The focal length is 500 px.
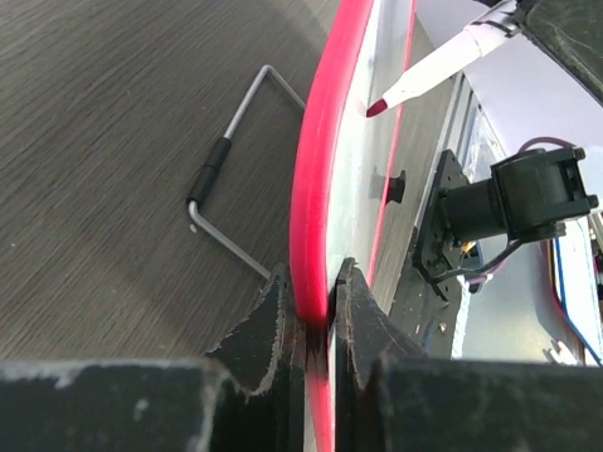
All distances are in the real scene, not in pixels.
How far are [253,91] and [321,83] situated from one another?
272mm

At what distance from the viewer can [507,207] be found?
479 mm

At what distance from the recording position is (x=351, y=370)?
0.072 meters

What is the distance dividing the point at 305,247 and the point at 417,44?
60.2 cm

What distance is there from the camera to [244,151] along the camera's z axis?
334 millimetres

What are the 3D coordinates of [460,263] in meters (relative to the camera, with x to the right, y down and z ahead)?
(0.176, 0.042, 0.541)

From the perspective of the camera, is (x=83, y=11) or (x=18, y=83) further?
(x=83, y=11)

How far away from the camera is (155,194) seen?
0.899 ft

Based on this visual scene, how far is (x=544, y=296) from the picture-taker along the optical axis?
0.788 meters

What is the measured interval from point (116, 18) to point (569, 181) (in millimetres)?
398

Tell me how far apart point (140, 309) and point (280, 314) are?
17.1cm

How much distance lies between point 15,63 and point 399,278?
1.110 ft

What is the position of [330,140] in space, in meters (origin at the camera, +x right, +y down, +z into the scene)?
(0.005, -0.015, 0.088)

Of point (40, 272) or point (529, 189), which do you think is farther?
point (529, 189)

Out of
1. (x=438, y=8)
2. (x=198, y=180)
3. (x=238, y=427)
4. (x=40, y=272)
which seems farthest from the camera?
(x=438, y=8)

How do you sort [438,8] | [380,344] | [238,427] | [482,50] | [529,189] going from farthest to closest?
1. [438,8]
2. [529,189]
3. [482,50]
4. [380,344]
5. [238,427]

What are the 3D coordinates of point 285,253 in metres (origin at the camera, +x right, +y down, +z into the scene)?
(-0.011, 0.019, 0.341)

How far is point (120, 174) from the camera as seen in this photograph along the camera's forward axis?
260mm

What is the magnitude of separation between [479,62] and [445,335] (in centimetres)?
43.8

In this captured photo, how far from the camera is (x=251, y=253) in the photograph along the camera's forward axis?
1.039 ft

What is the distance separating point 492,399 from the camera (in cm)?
3.2

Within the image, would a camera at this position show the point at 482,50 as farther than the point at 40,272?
No

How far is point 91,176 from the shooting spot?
9.76 inches
